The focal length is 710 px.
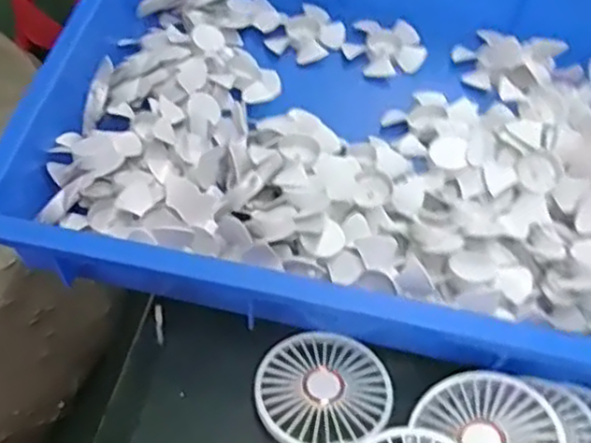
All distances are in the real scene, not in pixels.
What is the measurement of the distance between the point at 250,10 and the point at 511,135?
280mm

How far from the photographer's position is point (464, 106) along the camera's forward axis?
2.013ft

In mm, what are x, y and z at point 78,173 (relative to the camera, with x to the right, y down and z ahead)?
(-167, -36, 525)

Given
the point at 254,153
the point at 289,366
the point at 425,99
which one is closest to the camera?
the point at 289,366

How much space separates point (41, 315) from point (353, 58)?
0.606 meters

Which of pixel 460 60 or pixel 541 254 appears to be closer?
pixel 541 254

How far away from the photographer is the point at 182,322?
0.512m

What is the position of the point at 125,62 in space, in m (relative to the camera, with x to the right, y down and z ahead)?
(-0.154, -0.143, 0.628)

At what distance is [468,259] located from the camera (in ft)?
1.634

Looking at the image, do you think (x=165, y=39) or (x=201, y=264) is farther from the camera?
(x=165, y=39)

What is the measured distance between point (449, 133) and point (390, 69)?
12.6cm

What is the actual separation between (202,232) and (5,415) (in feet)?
2.240

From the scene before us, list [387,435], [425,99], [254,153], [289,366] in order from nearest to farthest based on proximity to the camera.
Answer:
[387,435] < [289,366] < [254,153] < [425,99]

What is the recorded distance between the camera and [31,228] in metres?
0.464

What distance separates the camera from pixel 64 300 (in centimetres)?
100.8

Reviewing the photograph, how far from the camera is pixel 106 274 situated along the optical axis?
50.7 centimetres

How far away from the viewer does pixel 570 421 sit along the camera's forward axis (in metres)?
0.454

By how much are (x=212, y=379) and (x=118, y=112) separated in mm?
238

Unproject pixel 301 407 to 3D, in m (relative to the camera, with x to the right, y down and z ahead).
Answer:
(0.002, 0.122, 0.465)

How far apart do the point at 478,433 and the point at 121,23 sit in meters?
0.488

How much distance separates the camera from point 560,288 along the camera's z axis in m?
0.488

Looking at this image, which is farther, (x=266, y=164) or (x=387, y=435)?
(x=266, y=164)

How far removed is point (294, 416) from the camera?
46.1 cm
